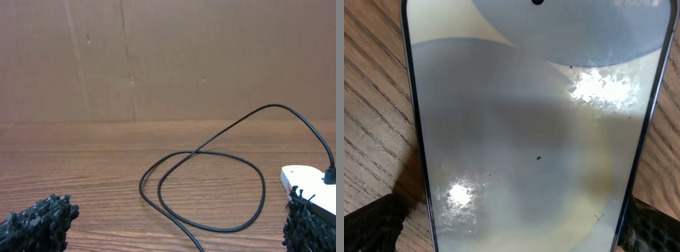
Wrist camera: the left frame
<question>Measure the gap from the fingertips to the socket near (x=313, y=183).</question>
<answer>0.270 meters.</answer>
